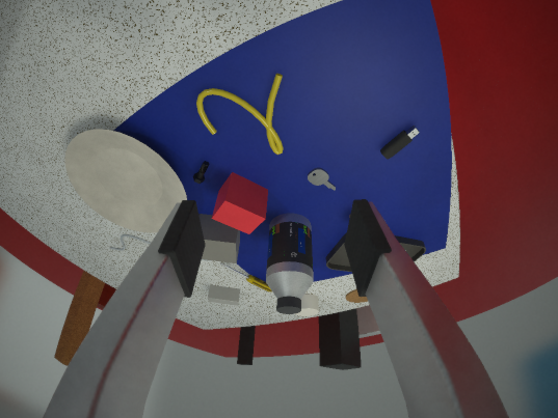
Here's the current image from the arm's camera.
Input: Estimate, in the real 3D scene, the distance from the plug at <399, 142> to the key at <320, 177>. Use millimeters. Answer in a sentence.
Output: Going straight from the plug at <399, 142> to the key at <320, 177> covers 101 mm.
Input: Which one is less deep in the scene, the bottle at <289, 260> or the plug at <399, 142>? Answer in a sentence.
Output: In the comparison between the bottle at <289, 260> and the plug at <399, 142>, the closer to the camera is the plug.
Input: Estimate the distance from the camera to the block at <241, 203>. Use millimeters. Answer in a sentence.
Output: The block at <241, 203> has a depth from the camera of 285 mm.
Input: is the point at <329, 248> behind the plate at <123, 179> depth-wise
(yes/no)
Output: Yes.
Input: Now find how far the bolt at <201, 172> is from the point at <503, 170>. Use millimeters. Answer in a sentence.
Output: The Euclidean distance from the point at <503, 170> to the bolt at <201, 172> measures 1498 mm.
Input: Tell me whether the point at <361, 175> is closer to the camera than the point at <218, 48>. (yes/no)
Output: No.
